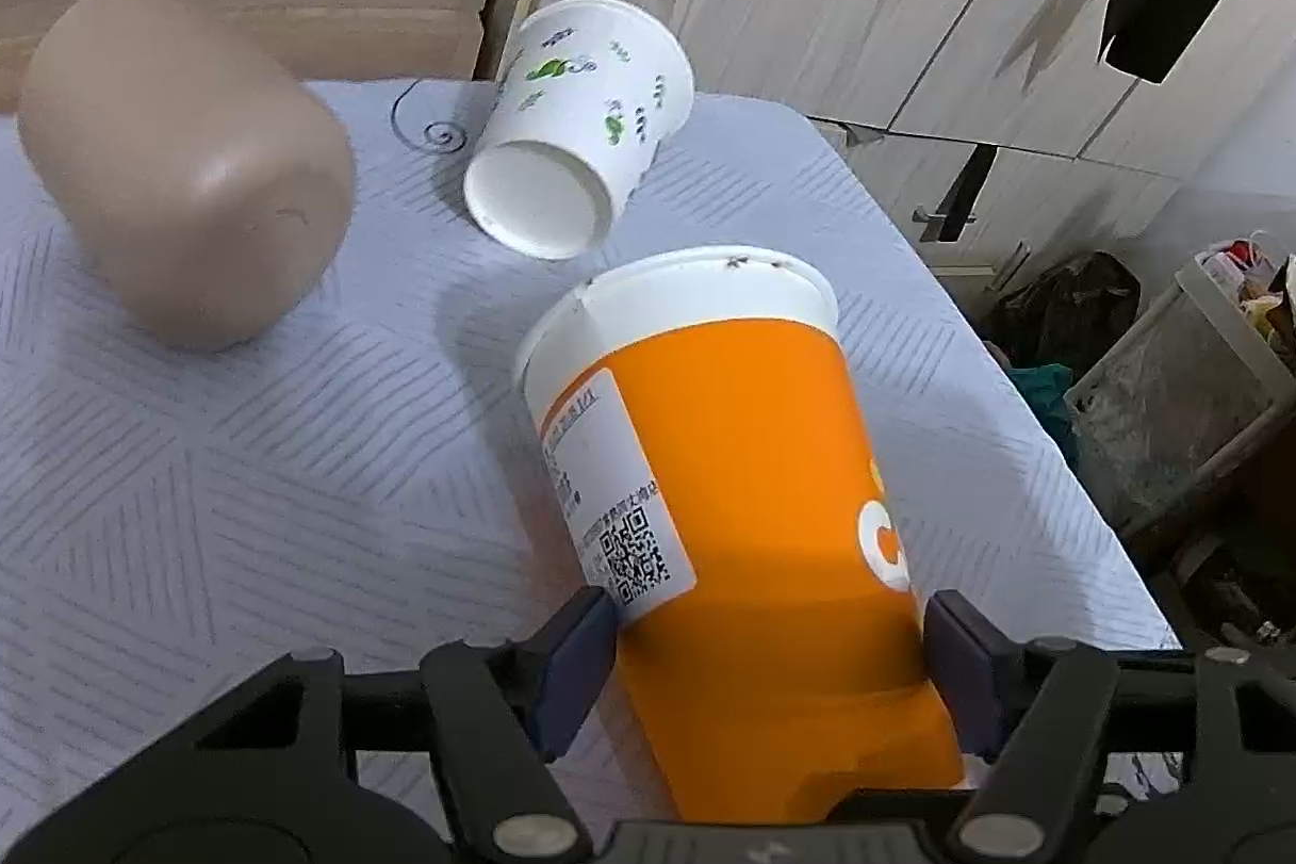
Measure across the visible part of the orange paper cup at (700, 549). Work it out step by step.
Actual size ≈ 6.2 cm
Opposite edges: (589, 580), (885, 498)
Size in pixels = √((885 - 589)² + (580 - 498)²) = 307 px
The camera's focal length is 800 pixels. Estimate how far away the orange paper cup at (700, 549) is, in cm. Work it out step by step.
Depth = focal length · actual size / size in pixels = 800 · 6.2 / 307 = 16.2 cm
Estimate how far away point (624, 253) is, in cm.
28.0
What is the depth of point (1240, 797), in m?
0.057
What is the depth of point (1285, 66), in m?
1.001
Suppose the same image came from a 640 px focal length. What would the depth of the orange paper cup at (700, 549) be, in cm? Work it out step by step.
Depth = focal length · actual size / size in pixels = 640 · 6.2 / 307 = 12.9 cm
